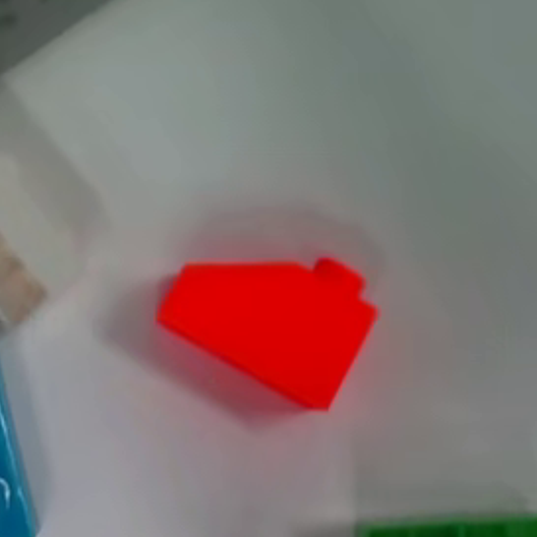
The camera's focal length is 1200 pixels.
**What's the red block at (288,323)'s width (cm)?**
approximately 1.9cm

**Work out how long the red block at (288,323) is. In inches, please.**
approximately 1.1in

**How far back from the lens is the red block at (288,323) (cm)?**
approximately 19.0cm

